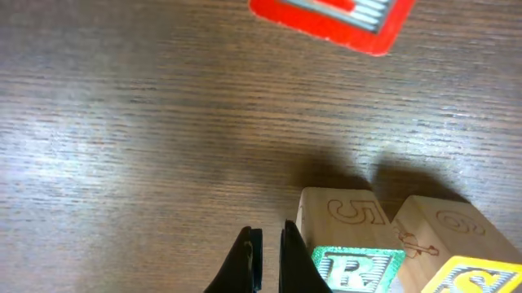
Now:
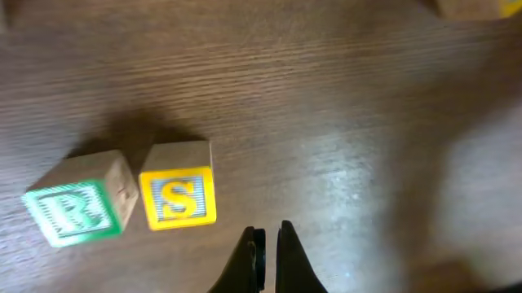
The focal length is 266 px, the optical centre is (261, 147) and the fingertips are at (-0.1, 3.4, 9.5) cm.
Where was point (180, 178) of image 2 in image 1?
[488, 269]
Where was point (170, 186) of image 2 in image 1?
[471, 274]
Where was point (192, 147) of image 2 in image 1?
[467, 214]
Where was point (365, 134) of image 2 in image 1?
out of view
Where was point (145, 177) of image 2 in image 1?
[454, 260]
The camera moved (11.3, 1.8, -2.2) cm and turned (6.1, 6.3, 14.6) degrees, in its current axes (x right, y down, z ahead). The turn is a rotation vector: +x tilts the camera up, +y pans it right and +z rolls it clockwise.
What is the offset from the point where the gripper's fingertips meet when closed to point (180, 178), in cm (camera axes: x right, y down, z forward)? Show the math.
Match in image 1: (488, 269)
Lens distortion: small
Without the rotation = (488, 269) rotated by (-6.1, -6.3, -14.6) degrees = (475, 236)
Parallax in x = 475 - 180 = 295 px
Pixels from centre = 475 - 261 = 214 px
Depth = (focal length * move right - pixels from centre * move ahead) / parallax = (266 * 11.3 - 214 * (-2.2)) / 295 = (3005.8 - (-470.8)) / 295 = 3476.6 / 295 = 11.8 cm
Right of the camera = (x - centre x) * depth / focal length = (180 - 261) * 11.8 / 266 = -3.6 cm
Down from the camera = (y - centre y) * depth / focal length = (178 - 147) * 11.8 / 266 = 1.4 cm
From the fingertips = (right, down, depth) - fingertips = (-3.6, 1.4, 11.8) - (-0.1, 3.4, 9.5) = (-3.5, -2.0, 2.3) cm
If I closed now, would that point be between the fingertips? no
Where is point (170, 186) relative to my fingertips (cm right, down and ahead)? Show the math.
Match in image 1: (471, 274)
Lens distortion: small
Without the rotation = (471, 274) rotated by (-6.1, -6.3, -14.6) degrees = (462, 245)
Parallax in x = 462 - 170 = 292 px
Pixels from centre = 462 - 261 = 201 px
Depth = (focal length * move right - pixels from centre * move ahead) / parallax = (266 * 11.3 - 201 * (-2.2)) / 292 = (3005.8 - (-442.2)) / 292 = 3448 / 292 = 11.8 cm
Right of the camera = (x - centre x) * depth / focal length = (170 - 261) * 11.8 / 266 = -4.0 cm
Down from the camera = (y - centre y) * depth / focal length = (186 - 147) * 11.8 / 266 = 1.7 cm
From the fingertips = (right, down, depth) - fingertips = (-4.0, 1.7, 11.8) - (-0.1, 3.4, 9.5) = (-3.9, -1.7, 2.3) cm
If I closed now, would that point be between the fingertips? no
